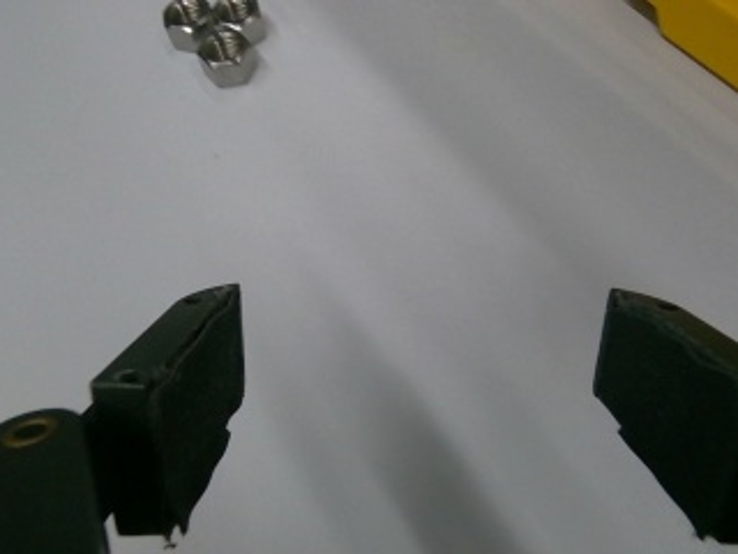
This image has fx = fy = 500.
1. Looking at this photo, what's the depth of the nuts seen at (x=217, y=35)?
21.5 centimeters
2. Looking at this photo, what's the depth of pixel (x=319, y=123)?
20.6 centimeters
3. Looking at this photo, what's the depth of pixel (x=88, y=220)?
19.4 centimeters
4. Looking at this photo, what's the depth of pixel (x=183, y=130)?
20.9 centimeters
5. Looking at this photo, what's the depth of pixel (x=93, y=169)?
20.4 centimeters
